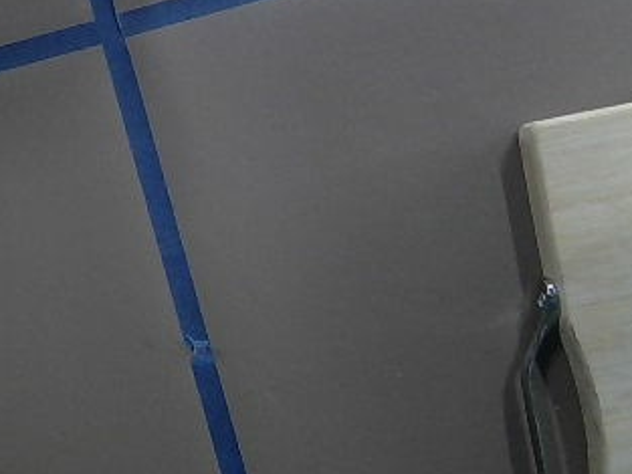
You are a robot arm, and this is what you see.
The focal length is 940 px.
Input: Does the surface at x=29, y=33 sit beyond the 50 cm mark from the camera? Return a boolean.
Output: false
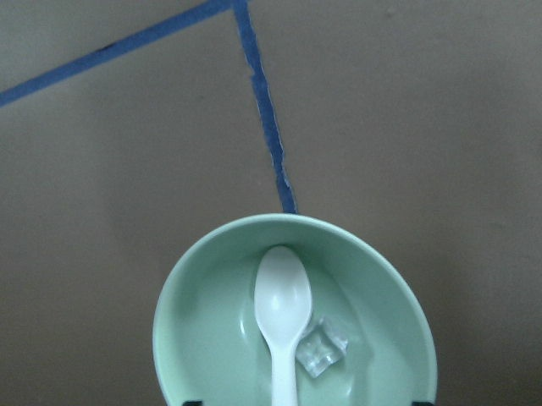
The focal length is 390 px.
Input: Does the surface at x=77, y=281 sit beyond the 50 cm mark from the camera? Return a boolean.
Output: false
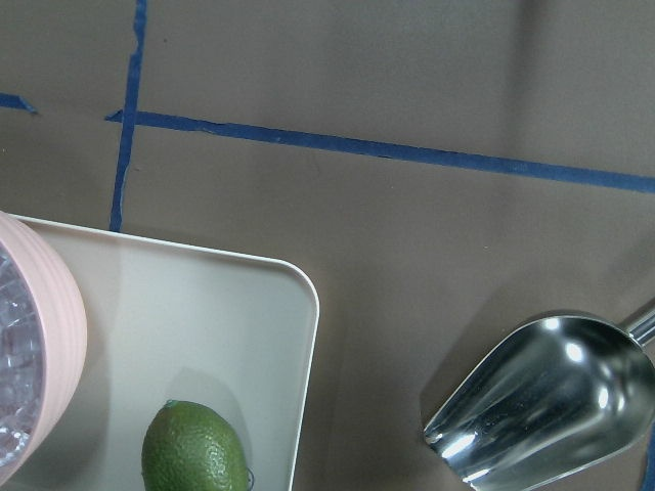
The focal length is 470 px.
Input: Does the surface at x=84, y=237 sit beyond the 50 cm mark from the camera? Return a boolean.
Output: false
